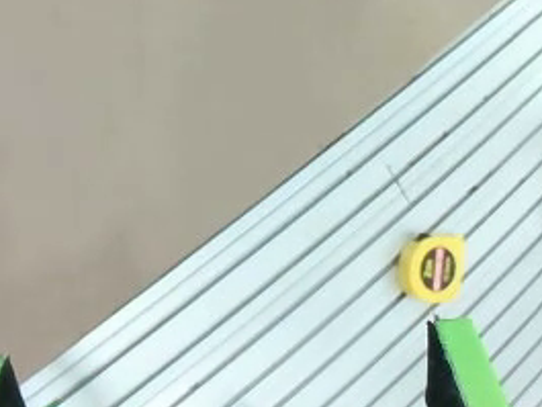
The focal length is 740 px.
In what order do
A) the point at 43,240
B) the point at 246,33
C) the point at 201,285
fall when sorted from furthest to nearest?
the point at 201,285 > the point at 246,33 > the point at 43,240

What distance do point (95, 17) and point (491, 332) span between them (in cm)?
49.7

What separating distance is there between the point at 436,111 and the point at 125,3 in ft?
1.146

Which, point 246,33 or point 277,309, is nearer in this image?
point 246,33

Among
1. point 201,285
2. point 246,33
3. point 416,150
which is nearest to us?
point 246,33

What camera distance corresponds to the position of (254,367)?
0.600 meters

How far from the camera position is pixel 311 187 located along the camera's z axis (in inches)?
24.11

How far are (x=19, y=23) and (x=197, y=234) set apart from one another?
0.508 feet

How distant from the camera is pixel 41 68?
0.383 meters

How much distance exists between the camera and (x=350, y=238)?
2.068 ft

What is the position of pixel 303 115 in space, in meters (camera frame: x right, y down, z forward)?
(0.020, -0.053, 0.450)

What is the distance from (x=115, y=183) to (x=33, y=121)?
5.6cm

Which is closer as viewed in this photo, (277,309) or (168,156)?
(168,156)

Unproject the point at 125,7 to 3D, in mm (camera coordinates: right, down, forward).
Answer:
(-81, -109, 400)

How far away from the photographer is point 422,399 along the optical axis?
2.205 ft

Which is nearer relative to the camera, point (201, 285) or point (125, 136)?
point (125, 136)

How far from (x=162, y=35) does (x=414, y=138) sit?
0.308m

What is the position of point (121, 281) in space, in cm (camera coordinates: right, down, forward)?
(-8.3, 4.4, 40.7)

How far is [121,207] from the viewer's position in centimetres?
40.5

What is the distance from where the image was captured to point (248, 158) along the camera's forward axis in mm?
436

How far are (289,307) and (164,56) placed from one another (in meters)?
0.271

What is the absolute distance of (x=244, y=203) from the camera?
43.6 centimetres

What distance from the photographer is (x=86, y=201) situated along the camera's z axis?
397 mm
